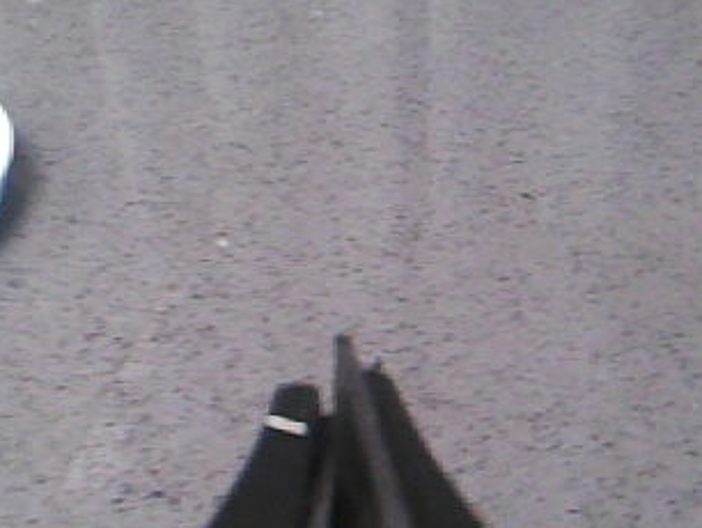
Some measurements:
Between the spot at pixel x=271, y=237 and the spot at pixel x=388, y=17, the one lying at greater depth is the spot at pixel x=388, y=17.
For the spot at pixel x=599, y=487 versus the spot at pixel x=313, y=246, the deeper object is the spot at pixel x=313, y=246.
The scene depth at the spot at pixel x=40, y=127 is 19.6 in.
The camera is separated from the spot at pixel x=111, y=88 by 20.6 in.
The 3D distance between the spot at pixel x=313, y=246 and the spot at pixel x=129, y=53 comes to 7.6 in.
The z-distance from the camera to the spot at pixel x=129, y=53 is 21.7 in.
